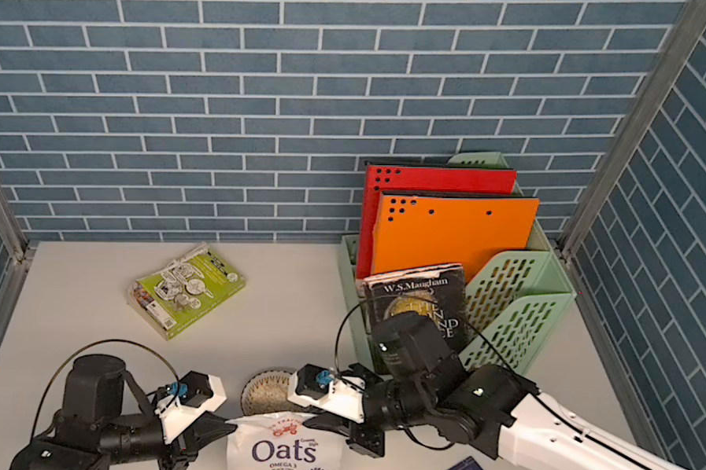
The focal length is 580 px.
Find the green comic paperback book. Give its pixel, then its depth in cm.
(171, 295), 110.7 cm
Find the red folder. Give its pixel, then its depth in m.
(380, 180), 0.935 m
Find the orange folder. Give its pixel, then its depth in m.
(410, 231), 0.904 m
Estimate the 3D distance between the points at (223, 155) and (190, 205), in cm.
14.5
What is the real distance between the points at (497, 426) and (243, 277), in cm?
70.1
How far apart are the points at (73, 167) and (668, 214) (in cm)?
106.5
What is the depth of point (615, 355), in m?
1.125
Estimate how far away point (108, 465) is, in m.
0.624
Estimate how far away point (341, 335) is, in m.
0.654
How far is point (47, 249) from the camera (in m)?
1.228
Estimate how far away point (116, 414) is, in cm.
64.6
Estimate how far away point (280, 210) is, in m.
1.203
